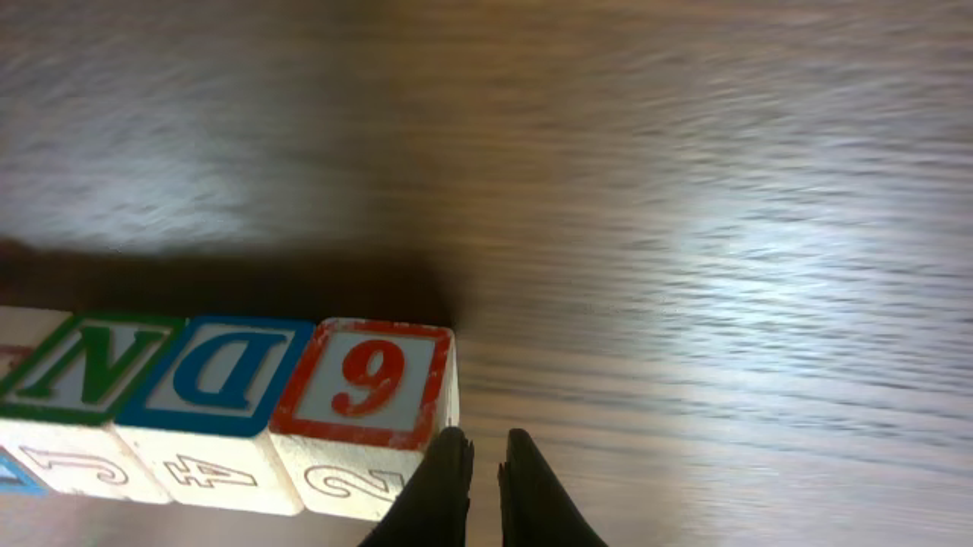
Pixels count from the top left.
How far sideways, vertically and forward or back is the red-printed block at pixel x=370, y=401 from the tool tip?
left: 2.1 cm, then up: 1.0 cm, then forward: 0.2 cm

